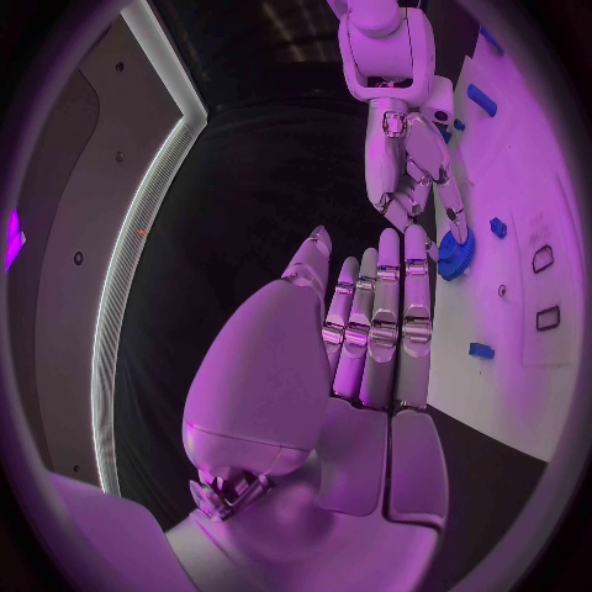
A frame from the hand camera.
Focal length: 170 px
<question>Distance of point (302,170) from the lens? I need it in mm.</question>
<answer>It's roughly 701 millimeters from the lens.</answer>
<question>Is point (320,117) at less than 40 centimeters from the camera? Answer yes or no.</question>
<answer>no</answer>
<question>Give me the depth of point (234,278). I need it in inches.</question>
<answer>Its depth is about 25.9 inches.</answer>
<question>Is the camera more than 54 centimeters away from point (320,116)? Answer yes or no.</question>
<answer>yes</answer>
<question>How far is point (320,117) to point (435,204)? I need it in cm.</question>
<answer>The distance is about 88.5 centimeters.</answer>
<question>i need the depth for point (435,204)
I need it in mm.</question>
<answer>It's about 245 millimeters away.</answer>
